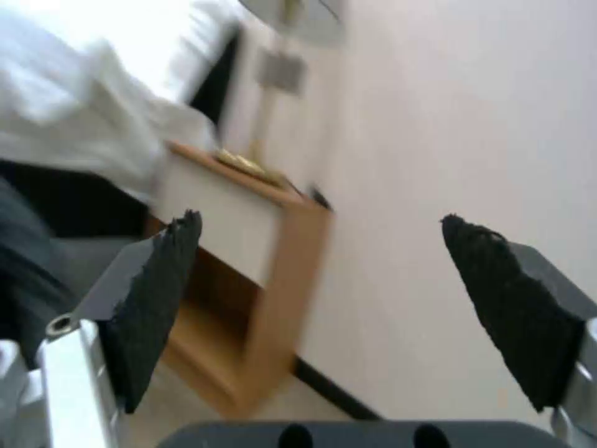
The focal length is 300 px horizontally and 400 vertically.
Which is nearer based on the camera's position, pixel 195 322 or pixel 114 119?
pixel 114 119

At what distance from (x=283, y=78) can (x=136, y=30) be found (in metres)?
0.47

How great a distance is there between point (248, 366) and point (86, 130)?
520 millimetres

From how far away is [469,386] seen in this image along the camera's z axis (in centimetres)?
80.6

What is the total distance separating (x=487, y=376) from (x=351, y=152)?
599mm

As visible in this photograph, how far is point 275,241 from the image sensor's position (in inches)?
26.79

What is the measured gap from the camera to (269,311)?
0.74 metres

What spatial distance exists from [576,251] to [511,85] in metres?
0.34

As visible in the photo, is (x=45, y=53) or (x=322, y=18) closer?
(x=45, y=53)

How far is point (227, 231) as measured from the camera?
730 millimetres

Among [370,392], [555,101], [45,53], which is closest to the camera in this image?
[45,53]

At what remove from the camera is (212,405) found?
75.3 cm

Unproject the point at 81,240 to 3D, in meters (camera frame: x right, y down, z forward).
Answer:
(-0.564, 0.029, 0.781)

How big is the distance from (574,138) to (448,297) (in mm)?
409

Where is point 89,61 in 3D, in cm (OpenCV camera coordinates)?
(-39.1, -22.9, 55.9)

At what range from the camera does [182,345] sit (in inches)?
31.73

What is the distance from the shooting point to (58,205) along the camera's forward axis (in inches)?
28.19

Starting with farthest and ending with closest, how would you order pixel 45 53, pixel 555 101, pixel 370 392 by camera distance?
pixel 370 392, pixel 555 101, pixel 45 53

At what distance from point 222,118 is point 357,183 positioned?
55.6 centimetres

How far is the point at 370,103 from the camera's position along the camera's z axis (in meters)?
0.94

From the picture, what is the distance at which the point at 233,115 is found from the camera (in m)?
1.14

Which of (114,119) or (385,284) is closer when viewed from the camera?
(114,119)

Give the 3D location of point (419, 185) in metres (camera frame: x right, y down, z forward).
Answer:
(0.347, -0.088, 0.873)
